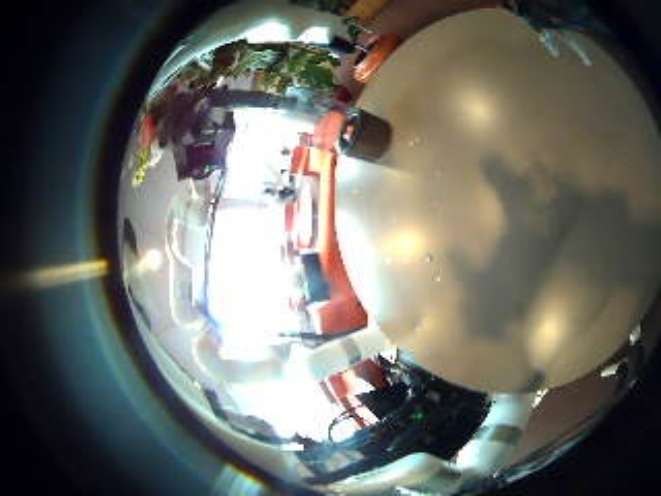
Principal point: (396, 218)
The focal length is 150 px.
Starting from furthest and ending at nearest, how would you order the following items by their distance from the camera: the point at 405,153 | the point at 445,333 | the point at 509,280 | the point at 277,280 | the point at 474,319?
the point at 277,280
the point at 405,153
the point at 445,333
the point at 474,319
the point at 509,280

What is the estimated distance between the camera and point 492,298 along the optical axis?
185mm

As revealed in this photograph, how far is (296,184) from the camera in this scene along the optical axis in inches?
174.67

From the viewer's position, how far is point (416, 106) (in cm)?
28.6

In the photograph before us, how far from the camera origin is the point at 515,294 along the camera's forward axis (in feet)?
0.54

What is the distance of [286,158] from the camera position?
415.9 cm

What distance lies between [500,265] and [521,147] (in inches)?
6.38

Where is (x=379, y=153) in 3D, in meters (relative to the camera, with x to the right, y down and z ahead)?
(-0.043, -0.154, 0.352)

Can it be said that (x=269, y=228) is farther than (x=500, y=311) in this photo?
Yes

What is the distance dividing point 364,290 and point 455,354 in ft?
0.94

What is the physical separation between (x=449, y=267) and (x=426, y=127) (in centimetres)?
26.0

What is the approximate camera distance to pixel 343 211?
506 millimetres

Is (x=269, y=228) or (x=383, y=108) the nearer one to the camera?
(x=383, y=108)

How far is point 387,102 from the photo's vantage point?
355 millimetres

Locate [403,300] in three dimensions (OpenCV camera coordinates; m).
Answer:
(0.015, 0.175, 0.306)

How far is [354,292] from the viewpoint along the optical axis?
1.20 metres

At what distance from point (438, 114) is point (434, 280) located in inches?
11.84

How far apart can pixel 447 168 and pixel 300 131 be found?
0.27m

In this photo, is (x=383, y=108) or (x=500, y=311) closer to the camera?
(x=500, y=311)

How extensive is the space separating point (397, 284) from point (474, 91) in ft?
1.30

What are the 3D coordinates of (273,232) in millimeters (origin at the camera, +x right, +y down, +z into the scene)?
(-3808, 432, 3976)

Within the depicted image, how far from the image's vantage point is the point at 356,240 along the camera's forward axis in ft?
1.46

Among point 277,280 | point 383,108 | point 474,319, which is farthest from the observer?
point 277,280
